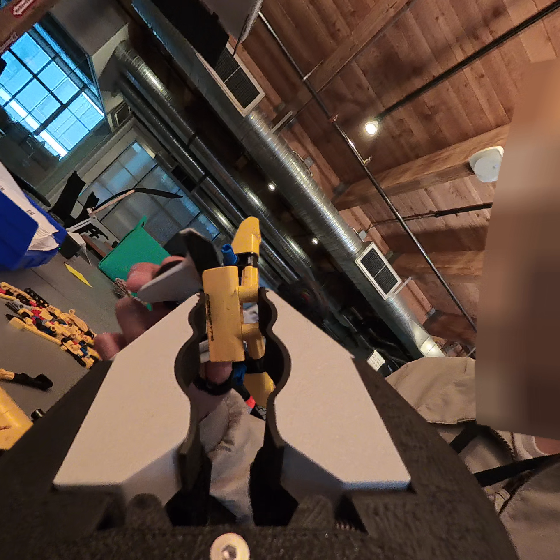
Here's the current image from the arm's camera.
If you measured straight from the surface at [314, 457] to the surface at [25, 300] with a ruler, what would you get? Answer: 0.520 metres.
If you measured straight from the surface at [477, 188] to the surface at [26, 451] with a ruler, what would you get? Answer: 3.965 metres.
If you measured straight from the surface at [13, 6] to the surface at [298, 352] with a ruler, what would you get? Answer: 5.015 metres.
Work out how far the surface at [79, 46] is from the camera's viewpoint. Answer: 4.871 metres.
